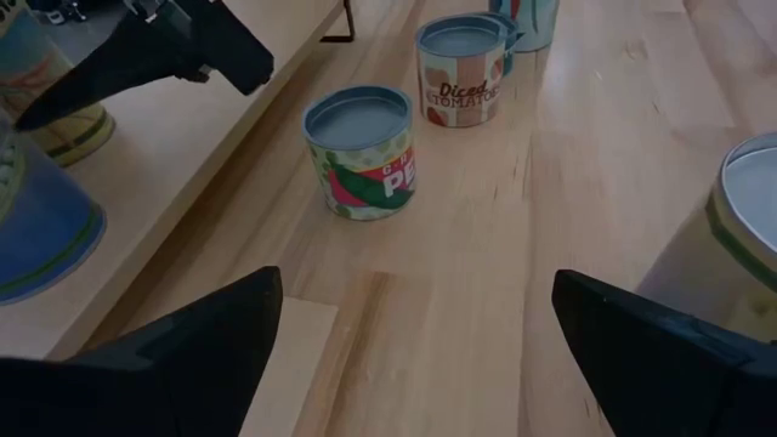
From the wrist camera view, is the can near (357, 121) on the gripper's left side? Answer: Yep.
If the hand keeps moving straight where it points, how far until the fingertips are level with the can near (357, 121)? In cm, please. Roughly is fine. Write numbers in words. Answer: Fourteen centimetres.
